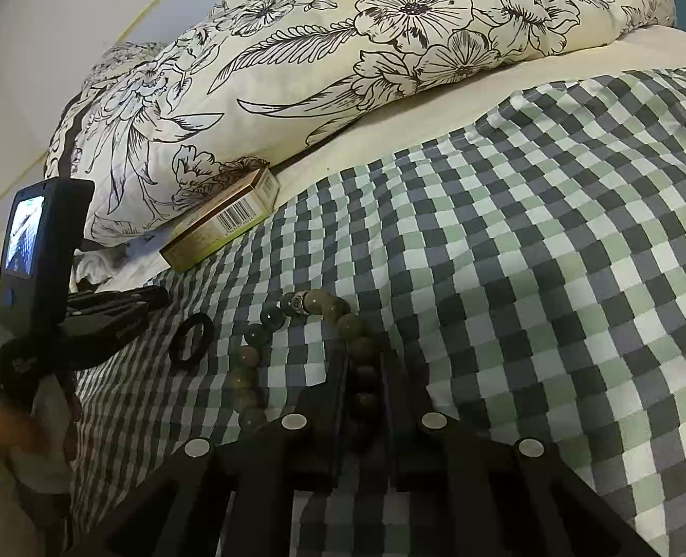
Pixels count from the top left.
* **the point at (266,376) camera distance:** 13 centimeters
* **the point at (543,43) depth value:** 19 centimeters
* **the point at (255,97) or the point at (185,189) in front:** the point at (255,97)
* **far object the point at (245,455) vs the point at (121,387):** the point at (121,387)
